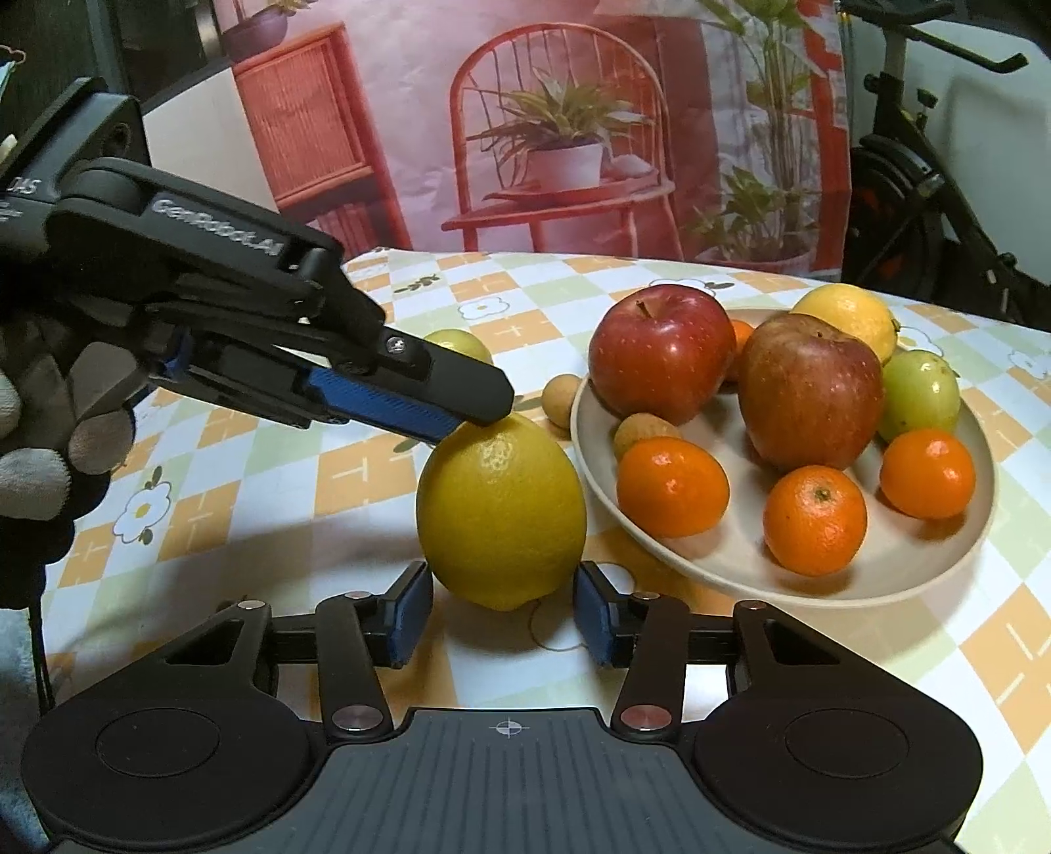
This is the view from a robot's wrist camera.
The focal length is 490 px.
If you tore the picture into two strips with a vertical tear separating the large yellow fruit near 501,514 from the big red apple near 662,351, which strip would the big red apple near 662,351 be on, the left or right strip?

right

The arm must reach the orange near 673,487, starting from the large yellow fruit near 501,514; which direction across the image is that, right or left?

right

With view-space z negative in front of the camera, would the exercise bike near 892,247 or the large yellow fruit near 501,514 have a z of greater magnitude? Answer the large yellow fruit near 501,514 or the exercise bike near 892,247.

the exercise bike

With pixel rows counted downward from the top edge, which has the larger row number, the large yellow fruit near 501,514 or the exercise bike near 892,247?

the large yellow fruit

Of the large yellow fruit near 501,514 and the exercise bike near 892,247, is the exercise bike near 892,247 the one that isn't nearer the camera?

yes

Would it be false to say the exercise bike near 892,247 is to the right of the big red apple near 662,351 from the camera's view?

no

